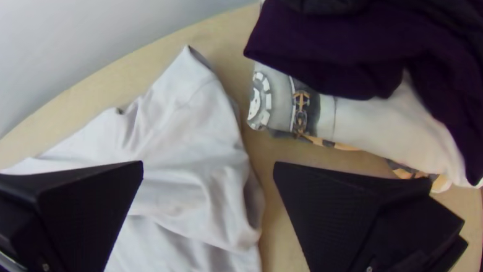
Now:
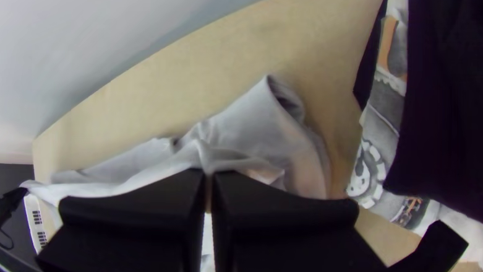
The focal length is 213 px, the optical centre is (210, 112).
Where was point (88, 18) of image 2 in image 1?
[75, 23]
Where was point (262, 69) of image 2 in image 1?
hidden
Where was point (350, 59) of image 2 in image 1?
hidden
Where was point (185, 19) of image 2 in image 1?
[144, 40]
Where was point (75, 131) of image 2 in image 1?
[37, 127]
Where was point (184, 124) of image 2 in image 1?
[128, 101]
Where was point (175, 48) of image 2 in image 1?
[133, 55]
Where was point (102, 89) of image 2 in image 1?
[69, 90]
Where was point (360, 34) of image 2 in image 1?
hidden
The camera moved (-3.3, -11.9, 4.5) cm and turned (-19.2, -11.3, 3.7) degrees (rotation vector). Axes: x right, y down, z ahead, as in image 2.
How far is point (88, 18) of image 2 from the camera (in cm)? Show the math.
In image 1: (75, 23)
Lens distortion: too large to triangulate
Estimated depth ≈ 23.9 cm
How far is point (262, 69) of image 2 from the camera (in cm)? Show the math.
In image 1: hidden, so can't triangulate
Estimated depth ≈ 20.8 cm
